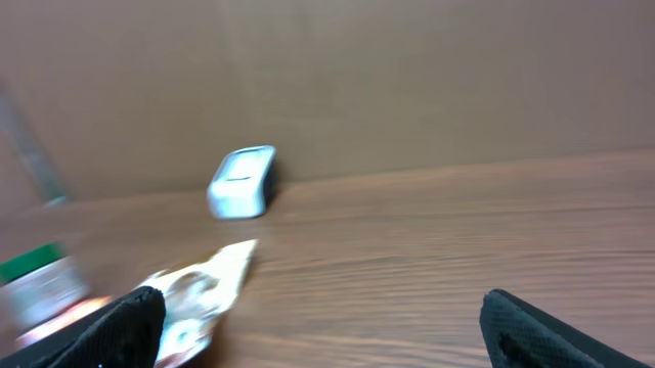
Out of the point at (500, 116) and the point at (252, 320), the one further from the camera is the point at (500, 116).
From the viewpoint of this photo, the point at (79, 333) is 6.5 cm away.
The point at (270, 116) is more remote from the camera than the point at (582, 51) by 16.7 cm.
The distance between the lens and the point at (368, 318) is 32.6 cm.
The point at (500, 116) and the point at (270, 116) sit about 40.8 cm from each other.
